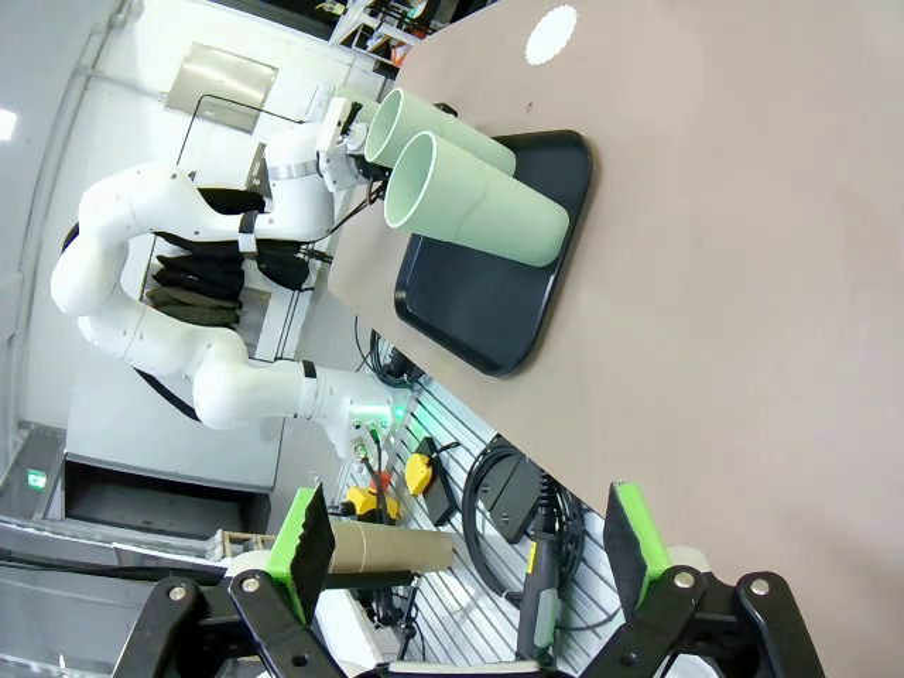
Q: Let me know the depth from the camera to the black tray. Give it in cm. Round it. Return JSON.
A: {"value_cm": 58}
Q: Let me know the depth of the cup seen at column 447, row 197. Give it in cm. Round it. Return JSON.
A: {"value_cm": 39}
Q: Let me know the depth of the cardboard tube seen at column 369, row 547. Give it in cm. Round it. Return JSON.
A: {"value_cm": 69}
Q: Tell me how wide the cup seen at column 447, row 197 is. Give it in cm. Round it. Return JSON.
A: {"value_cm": 7}
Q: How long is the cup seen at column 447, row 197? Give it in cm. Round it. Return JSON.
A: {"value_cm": 17}
